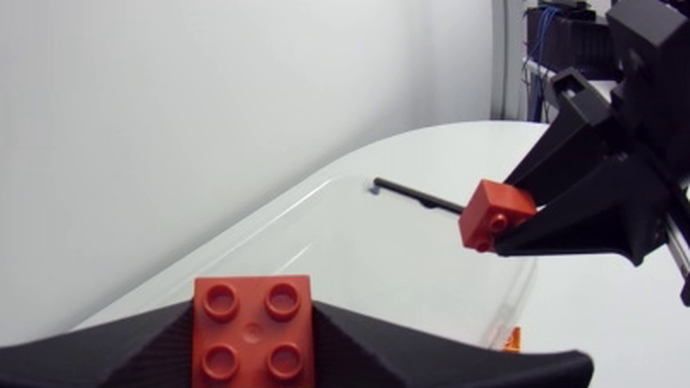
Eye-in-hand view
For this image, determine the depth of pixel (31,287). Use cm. ~36.2 centimeters
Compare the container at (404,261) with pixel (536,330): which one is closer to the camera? the container at (404,261)
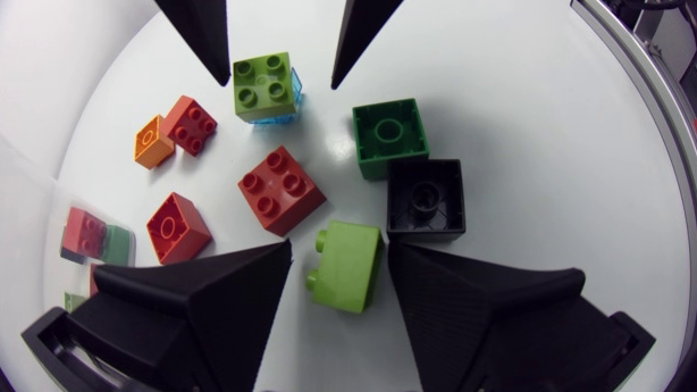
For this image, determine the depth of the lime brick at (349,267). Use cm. ~8.9 centimeters
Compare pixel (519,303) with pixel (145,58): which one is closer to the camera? pixel (519,303)
